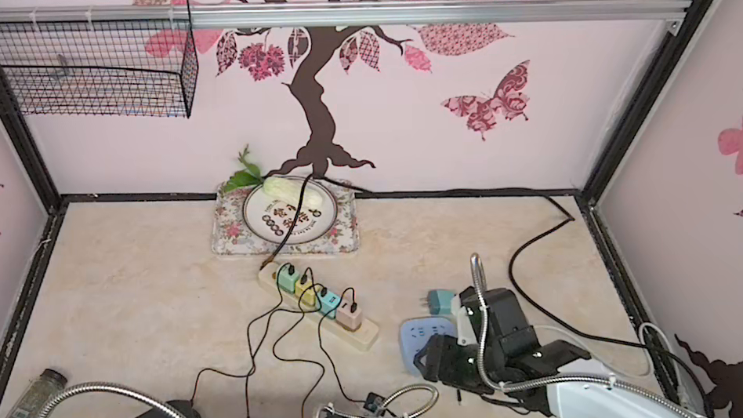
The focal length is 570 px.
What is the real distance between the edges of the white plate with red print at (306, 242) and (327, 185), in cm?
13.8
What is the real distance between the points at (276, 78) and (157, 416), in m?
0.75
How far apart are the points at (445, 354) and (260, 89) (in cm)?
60.5
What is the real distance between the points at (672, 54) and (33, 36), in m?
1.09
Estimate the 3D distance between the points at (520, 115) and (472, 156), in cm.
12.3
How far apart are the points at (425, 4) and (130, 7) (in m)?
0.49
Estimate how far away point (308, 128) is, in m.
1.16
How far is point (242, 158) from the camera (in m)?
1.20
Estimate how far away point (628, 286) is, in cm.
114.7
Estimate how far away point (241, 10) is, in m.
0.95
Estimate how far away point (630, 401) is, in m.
0.54
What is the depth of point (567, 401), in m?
0.60
